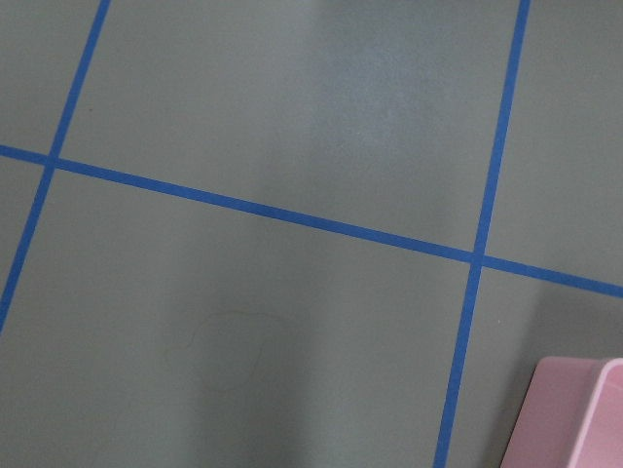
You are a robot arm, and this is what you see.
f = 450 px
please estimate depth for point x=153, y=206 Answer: About 413 millimeters
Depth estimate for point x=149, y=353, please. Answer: About 395 millimeters
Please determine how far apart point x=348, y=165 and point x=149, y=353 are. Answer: About 244 millimeters
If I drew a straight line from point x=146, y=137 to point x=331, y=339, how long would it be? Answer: About 252 millimeters
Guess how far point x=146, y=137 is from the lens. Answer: About 422 millimeters
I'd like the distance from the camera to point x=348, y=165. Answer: About 415 millimeters
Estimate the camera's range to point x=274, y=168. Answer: About 415 millimeters
